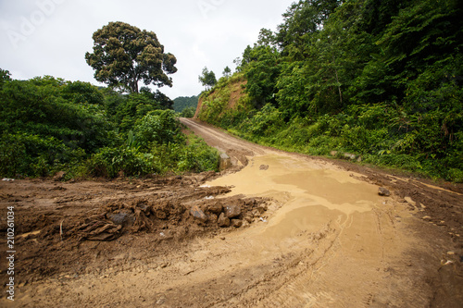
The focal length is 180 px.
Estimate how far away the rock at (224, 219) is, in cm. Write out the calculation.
Edge pixels: (223, 212), (223, 227)
Real size ≈ 30.8 cm
Size in pixels = 227 - 212 = 15 px
Distance from the camera = focal length × real size / size in pixels = 180 × 30.8 / 15 = 369.6 cm
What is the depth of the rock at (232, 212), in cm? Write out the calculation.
Edge pixels: (224, 211), (241, 211)
Real size ≈ 36.4 cm
Size in pixels = 241 - 224 = 17 px
Distance from the camera = focal length × real size / size in pixels = 180 × 36.4 / 17 = 385.4 cm
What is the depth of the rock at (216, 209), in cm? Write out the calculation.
Edge pixels: (207, 208), (222, 208)
Real size ≈ 33.5 cm
Size in pixels = 222 - 207 = 15 px
Distance from the camera = focal length × real size / size in pixels = 180 × 33.5 / 15 = 402.0 cm
